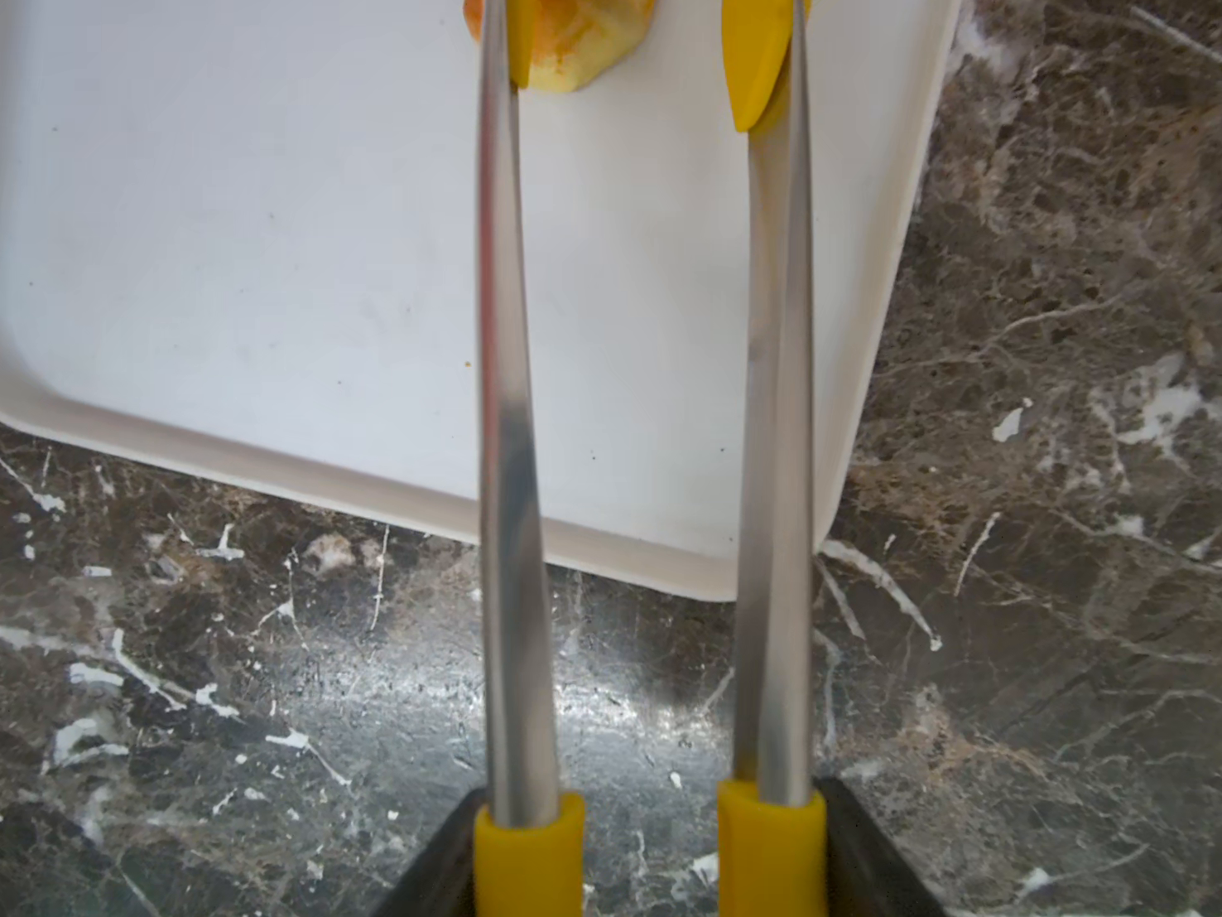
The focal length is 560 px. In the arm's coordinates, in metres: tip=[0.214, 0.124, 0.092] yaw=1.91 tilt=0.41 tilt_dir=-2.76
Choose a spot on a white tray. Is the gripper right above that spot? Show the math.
White tray: at (202, 259)
Going straight down, the gripper lands at: (663, 648)
Offset right in the image: about -0.142 m
Offset up in the image: about 0.112 m
Image right, in the arm's axes = (cos(yaw), sin(yaw)) = (cos(1.91), sin(1.91)) = (-0.333, 0.943)
Image up, in the arm's axes = (-sin(yaw), cos(yaw)) = (-0.943, -0.333)
Move = offset right * image right + offset up * image up = -0.142 * (-0.333, 0.943) + 0.112 * (-0.943, -0.333) = (-0.058, -0.171) m
New position = tip + move = (0.214, 0.124) + (-0.058, -0.171) = (0.156, -0.047) m
Distance to move = sqrt((-0.058)^2 + (-0.171)^2) = 0.181 m
Lined up (within 0.02 m)? 0.181 >= 0.02, so no
